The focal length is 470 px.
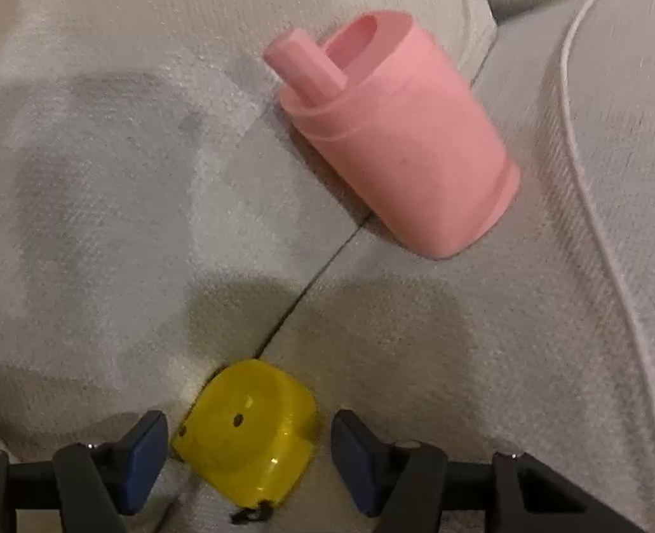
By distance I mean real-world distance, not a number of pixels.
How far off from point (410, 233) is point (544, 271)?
1.97 inches

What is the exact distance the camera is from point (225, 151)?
0.567ft

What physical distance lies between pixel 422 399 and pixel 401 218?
2.43 inches

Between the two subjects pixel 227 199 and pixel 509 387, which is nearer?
pixel 509 387

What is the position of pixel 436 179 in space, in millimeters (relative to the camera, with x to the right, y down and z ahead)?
(36, -29, 153)

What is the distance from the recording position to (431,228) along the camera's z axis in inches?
6.44

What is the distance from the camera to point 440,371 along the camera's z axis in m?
0.146

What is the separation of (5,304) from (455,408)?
15.7cm

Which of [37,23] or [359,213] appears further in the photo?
[359,213]

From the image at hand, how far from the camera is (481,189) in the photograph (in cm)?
15.8

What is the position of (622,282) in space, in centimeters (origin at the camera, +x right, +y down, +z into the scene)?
(8.7, 0.2, 12.1)

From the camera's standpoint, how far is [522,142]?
6.85 inches

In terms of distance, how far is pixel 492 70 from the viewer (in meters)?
0.215

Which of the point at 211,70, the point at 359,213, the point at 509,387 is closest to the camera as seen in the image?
the point at 509,387

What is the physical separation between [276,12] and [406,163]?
0.084 meters

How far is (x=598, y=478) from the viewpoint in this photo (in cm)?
10.1

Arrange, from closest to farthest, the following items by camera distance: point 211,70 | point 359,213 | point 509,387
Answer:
point 509,387 < point 211,70 < point 359,213

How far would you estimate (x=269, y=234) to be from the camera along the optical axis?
0.191m

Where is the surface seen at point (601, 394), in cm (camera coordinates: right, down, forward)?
(7.6, 3.2, 11.2)

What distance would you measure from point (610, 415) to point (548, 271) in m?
0.049

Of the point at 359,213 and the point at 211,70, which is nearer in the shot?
the point at 211,70

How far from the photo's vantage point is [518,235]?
0.154 metres

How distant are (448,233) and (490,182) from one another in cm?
2.4
